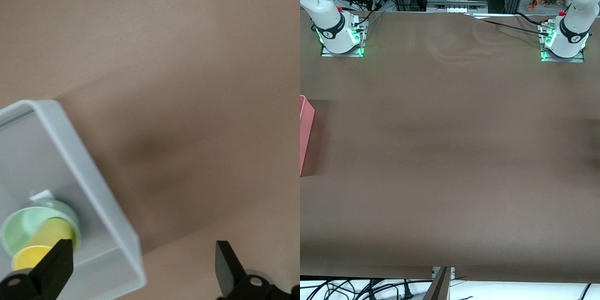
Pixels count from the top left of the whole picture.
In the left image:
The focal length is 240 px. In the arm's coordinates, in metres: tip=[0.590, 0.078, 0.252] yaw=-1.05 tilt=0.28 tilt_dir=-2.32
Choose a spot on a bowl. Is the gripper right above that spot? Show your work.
Bowl: pixel (22, 222)
Spot straight below the gripper: (140, 136)
Offset right in the image ≈ -0.210 m
Offset up in the image ≈ -0.134 m
Image right, in the arm's axes = (cos(yaw), sin(yaw)) = (cos(-1.05), sin(-1.05)) = (0.498, -0.867)
Image up, in the arm's axes = (-sin(yaw), cos(yaw)) = (0.867, 0.498)
Move = offset right · image right + offset up · image up = -0.210 · (0.498, -0.867) + (-0.134) · (0.867, 0.498) = (-0.221, 0.115) m
Goal = tip + move = (0.590, 0.078) + (-0.221, 0.115) = (0.369, 0.193) m
Length of the move = √((-0.221)² + 0.115²) = 0.249 m
Lined up (within 0.02 m)? 0.249 ≥ 0.02, so no
